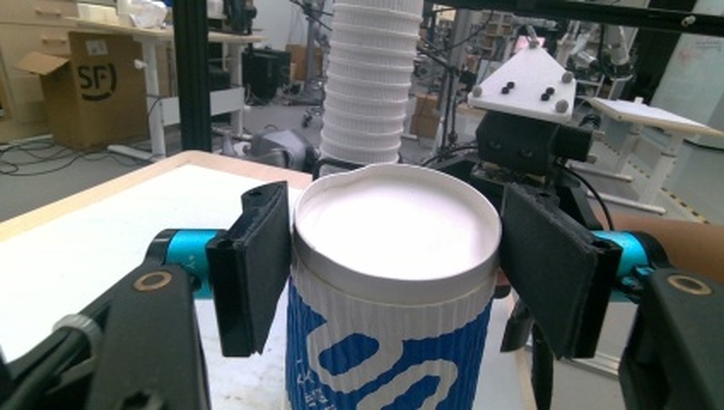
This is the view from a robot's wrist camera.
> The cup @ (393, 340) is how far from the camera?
0.081 m.
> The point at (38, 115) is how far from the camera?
2.244 m.
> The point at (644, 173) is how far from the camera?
3.077 m.
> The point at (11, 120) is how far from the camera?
2.126 m.
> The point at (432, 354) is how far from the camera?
0.083 m.
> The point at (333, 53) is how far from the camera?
0.314 m.
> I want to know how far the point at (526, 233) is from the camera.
0.089 m.
